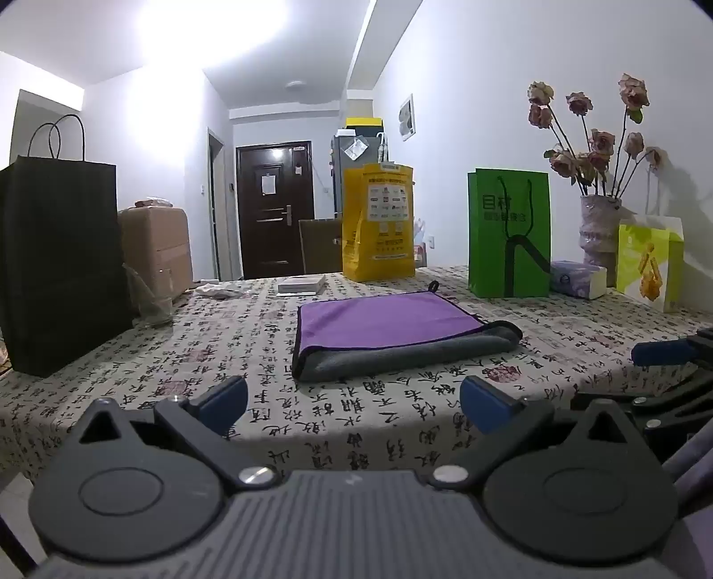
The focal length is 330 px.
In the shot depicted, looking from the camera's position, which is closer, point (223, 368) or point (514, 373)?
point (514, 373)

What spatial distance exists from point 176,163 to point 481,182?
9.746 feet

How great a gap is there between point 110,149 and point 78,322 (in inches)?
127.41

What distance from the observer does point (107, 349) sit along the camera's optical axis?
0.442 m

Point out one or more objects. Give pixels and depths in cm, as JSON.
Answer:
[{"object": "calligraphy-print tablecloth", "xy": [268, 356], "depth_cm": 42.6}]

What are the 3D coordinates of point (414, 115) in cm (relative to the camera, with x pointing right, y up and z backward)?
(47.5, 144.9, -234.7)

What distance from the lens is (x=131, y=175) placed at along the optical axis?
2539 millimetres

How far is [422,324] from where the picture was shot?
0.516 metres

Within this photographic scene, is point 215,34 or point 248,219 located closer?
point 215,34

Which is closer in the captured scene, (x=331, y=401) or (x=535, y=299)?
(x=331, y=401)

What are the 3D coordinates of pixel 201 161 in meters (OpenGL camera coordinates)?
(-1.685, 1.498, -3.166)

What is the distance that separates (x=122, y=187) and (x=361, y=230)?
2979 mm

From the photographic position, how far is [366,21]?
207.8cm

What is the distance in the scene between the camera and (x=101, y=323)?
462mm

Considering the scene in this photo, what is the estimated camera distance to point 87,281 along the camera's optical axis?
1.406 feet

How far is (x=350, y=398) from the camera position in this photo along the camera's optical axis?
320 millimetres

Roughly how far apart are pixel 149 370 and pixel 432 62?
7.755ft

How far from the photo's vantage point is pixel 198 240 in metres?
3.174
